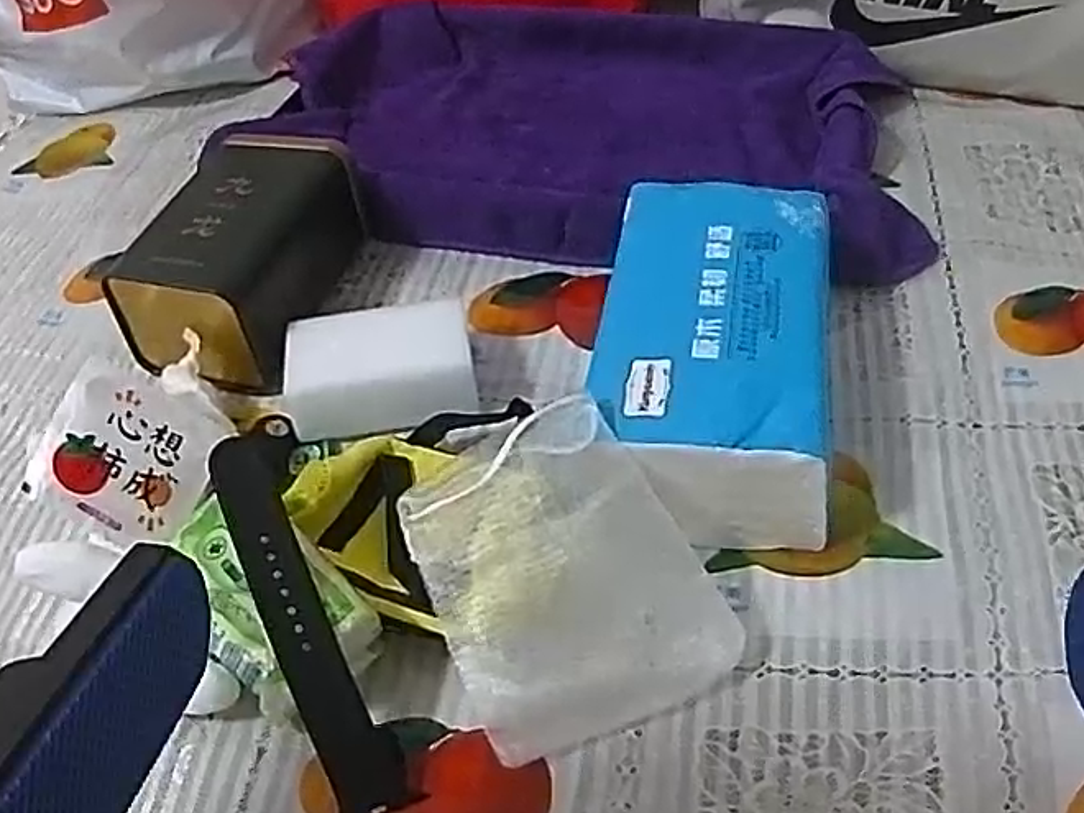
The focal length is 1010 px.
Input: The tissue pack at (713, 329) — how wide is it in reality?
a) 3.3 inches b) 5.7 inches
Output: a
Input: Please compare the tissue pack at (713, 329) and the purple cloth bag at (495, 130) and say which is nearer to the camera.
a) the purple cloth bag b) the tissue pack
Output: b
